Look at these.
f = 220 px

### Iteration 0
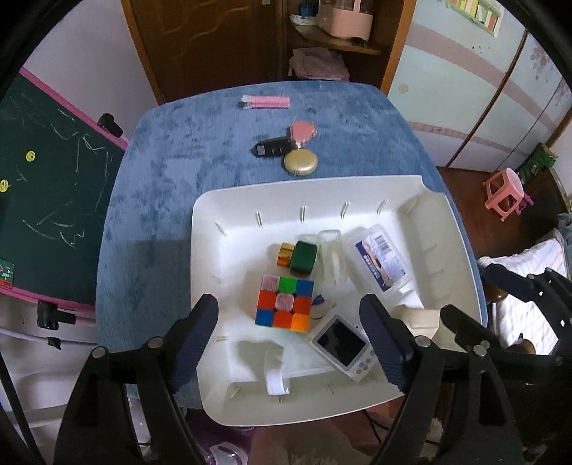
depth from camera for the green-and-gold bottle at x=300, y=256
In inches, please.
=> Around 9.8 inches.

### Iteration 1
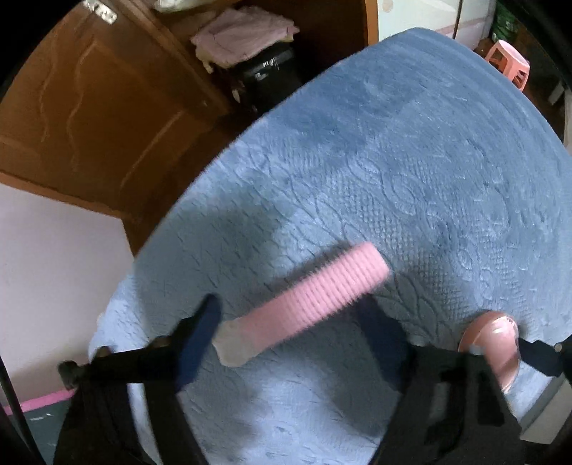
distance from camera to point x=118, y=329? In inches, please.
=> 6.7 inches from the camera.

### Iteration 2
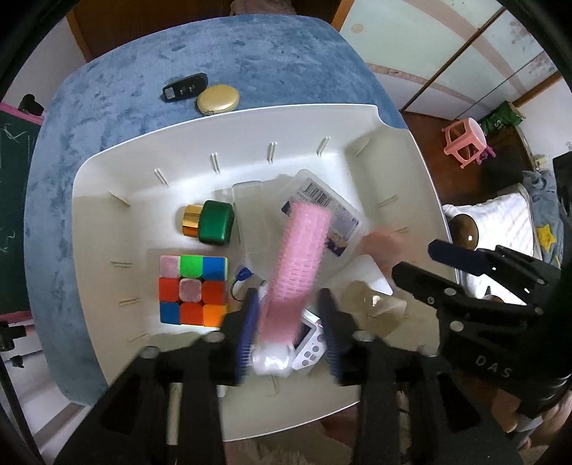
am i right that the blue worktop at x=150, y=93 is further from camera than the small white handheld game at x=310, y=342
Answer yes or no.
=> Yes.
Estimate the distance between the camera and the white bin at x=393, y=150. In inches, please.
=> Around 7.8 inches.
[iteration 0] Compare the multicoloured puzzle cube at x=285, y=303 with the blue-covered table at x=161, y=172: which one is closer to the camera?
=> Going with the multicoloured puzzle cube.
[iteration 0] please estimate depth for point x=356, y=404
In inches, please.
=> About 6.1 inches.
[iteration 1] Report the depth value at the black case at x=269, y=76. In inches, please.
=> The black case at x=269, y=76 sits about 21.9 inches away.
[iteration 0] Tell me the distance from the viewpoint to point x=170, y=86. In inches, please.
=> 40.4 inches from the camera.
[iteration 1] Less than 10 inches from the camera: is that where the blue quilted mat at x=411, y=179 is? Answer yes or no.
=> Yes.
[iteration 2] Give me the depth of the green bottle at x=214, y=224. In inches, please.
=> Approximately 6.9 inches.
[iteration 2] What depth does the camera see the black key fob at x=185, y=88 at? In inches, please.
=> It's roughly 8.1 inches from the lens.
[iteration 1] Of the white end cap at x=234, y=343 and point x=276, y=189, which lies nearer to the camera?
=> That's the white end cap at x=234, y=343.
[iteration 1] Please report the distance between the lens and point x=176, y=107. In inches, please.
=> Looks like 30.4 inches.
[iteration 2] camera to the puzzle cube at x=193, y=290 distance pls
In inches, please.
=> 5.8 inches, roughly.
